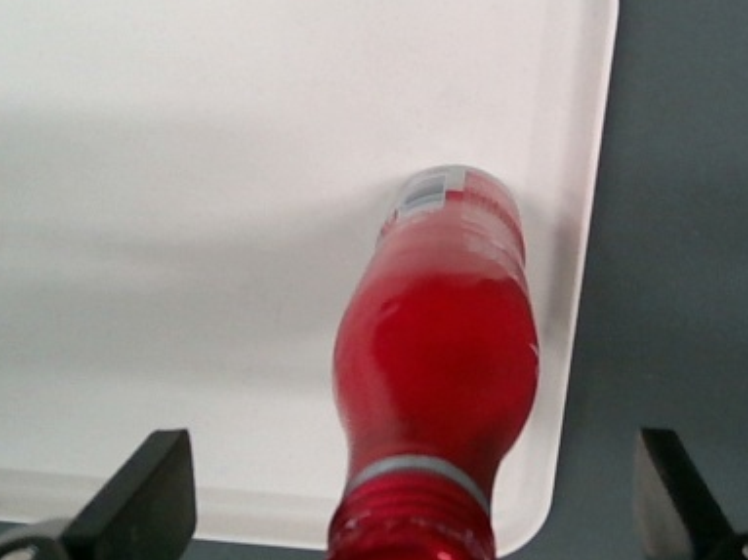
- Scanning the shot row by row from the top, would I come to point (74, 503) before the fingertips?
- no
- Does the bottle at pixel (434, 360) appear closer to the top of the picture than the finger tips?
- yes
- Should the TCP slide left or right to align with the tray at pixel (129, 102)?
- left
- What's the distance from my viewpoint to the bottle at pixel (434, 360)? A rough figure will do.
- about 6 inches
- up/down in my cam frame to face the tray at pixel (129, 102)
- up
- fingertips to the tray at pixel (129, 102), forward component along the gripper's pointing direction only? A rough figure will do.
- about 5 inches
